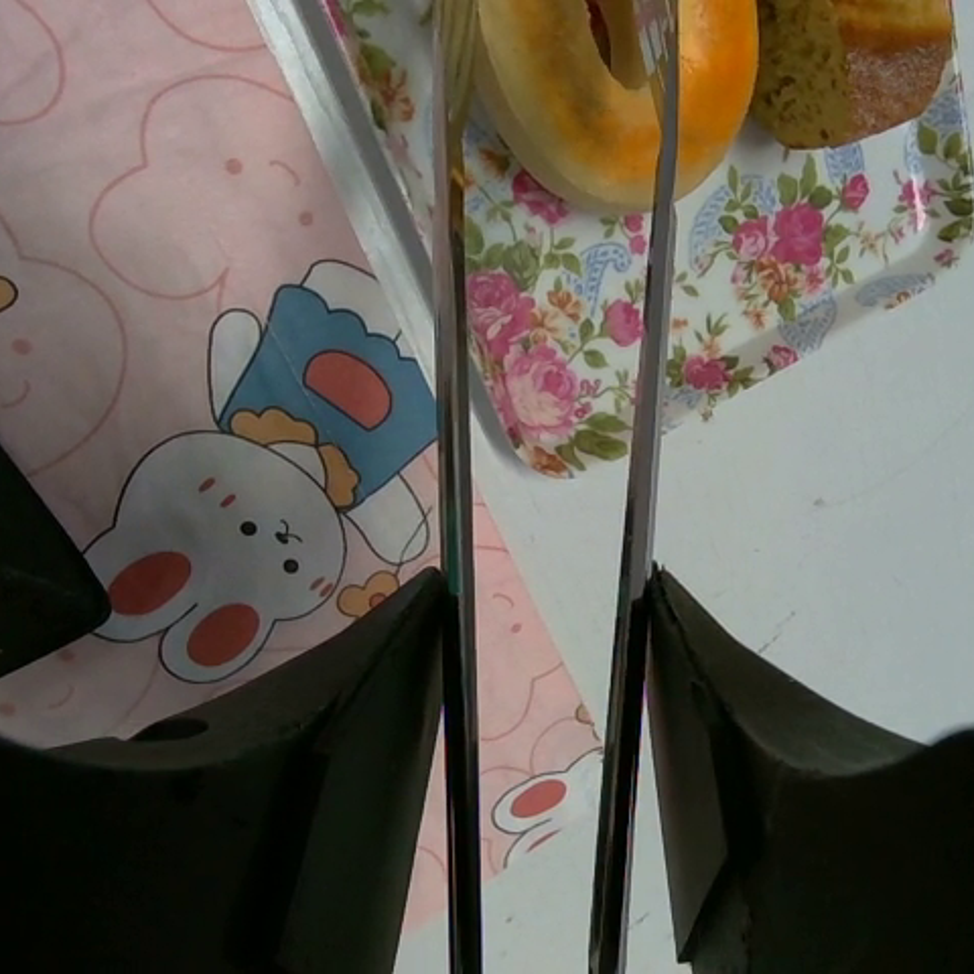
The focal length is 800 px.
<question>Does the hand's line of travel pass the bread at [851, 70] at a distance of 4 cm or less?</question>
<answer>No.</answer>
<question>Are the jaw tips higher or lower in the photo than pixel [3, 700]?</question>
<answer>Higher.</answer>
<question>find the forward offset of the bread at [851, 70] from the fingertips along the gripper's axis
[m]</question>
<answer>0.143 m.</answer>
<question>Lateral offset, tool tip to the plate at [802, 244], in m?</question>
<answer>Right: 0.088 m.</answer>
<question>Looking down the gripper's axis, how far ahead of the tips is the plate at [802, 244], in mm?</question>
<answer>178 mm.</answer>
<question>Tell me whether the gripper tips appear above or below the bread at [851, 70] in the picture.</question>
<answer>Below.</answer>
